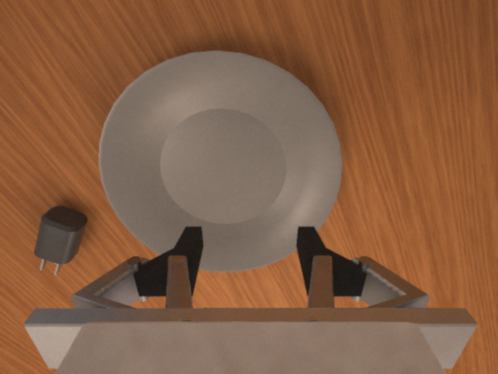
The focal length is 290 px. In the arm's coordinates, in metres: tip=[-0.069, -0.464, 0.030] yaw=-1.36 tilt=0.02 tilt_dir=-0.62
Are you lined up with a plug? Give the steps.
Plug: pixel (59, 236)
Going straight down, the gripper lands at: (247, 148)
Gap right in the picture ≈ -0.156 m
Gap up in the picture ≈ -0.066 m
Picture right, in the arm's axes = (cos(yaw), sin(yaw)) = (cos(-1.36), sin(-1.36)) = (0.209, -0.978)
Picture up, in the arm's axes = (-sin(yaw), cos(yaw)) = (0.978, 0.209)
Move = gap right × picture right + gap up × picture up = -0.156 × (0.209, -0.978) + (-0.066) × (0.978, 0.209) = (-0.097, 0.139) m
Target = tip + move = (-0.069, -0.464) + (-0.097, 0.139) = (-0.166, -0.325) m
Distance to move = √((-0.097)² + 0.139²) = 0.169 m
Lined up (within 0.02 m)? 0.169 ≥ 0.02, so no
